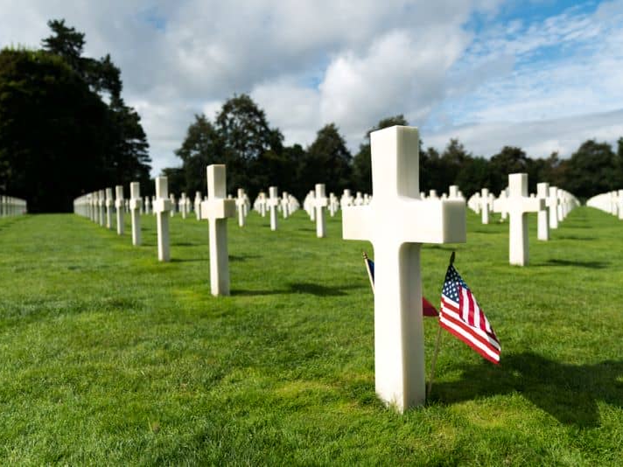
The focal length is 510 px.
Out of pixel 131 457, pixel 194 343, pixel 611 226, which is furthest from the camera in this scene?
pixel 611 226

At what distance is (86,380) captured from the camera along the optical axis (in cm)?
350

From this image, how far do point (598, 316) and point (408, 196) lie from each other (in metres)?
3.23

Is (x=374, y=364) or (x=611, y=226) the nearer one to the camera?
(x=374, y=364)

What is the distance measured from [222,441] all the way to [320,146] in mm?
68735

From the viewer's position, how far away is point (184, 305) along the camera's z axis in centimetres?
574

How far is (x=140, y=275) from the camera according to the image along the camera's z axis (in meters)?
7.91

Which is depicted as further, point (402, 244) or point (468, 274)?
point (468, 274)

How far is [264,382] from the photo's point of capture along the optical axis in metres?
3.46

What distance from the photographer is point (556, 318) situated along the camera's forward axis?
16.4 ft

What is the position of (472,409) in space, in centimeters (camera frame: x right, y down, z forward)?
(96, 105, 302)

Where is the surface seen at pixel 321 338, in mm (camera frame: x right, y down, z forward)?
(88, 924, 4470)

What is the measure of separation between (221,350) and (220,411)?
1.14 metres

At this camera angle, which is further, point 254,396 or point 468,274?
point 468,274

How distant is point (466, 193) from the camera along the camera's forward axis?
6788 centimetres

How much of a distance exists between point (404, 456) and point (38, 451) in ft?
6.07

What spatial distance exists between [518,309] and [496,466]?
3.27 m

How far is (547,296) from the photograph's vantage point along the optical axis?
605 cm

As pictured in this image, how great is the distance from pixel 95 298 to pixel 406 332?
4.43 metres

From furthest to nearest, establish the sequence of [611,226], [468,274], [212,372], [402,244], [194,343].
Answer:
[611,226], [468,274], [194,343], [212,372], [402,244]

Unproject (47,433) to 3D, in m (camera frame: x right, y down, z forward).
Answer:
(-1.44, 1.09, 2.74)

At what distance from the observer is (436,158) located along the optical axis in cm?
7335

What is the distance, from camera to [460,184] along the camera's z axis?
68.8 meters
